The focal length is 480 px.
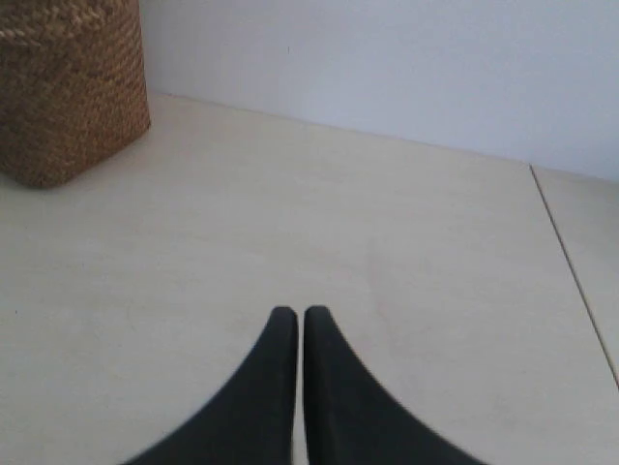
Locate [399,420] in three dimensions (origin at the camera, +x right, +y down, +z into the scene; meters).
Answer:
(0.013, 0.030, 0.070)

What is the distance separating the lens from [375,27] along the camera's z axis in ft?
1.87

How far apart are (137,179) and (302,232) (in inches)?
7.87

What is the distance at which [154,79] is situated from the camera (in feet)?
2.16

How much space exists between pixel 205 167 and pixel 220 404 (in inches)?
21.01

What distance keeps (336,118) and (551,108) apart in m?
0.28

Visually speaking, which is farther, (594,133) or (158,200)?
(594,133)

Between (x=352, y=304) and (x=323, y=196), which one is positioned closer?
(x=352, y=304)

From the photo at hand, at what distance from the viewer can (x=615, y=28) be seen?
541 millimetres

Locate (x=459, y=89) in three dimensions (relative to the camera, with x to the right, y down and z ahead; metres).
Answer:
(0.197, -0.158, 0.622)

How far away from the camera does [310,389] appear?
0.314ft

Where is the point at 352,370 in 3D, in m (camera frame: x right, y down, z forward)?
(0.008, 0.028, 0.086)

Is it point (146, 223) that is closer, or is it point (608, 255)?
point (146, 223)

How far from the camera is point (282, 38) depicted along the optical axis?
0.59 m

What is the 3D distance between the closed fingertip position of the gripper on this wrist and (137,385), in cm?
32.7

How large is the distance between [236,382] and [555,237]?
0.62 m

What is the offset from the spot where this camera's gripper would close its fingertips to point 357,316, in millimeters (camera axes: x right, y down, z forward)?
(50, 73, 359)

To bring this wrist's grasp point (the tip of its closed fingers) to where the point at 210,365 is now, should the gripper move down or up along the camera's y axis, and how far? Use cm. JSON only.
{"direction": "down", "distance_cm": 10.2}

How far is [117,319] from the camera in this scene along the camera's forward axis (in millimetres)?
431

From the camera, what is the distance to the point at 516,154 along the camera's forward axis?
0.69m

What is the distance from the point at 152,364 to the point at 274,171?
284 mm

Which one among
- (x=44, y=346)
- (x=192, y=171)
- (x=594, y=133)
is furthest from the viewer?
(x=594, y=133)

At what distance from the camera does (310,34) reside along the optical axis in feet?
1.92

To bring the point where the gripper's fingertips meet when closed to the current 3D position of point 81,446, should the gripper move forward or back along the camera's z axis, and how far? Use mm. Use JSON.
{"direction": "forward", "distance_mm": 237}

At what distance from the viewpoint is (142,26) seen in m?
0.60

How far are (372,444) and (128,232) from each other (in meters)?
0.48

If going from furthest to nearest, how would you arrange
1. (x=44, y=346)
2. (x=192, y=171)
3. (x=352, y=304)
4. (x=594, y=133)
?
(x=594, y=133)
(x=192, y=171)
(x=352, y=304)
(x=44, y=346)
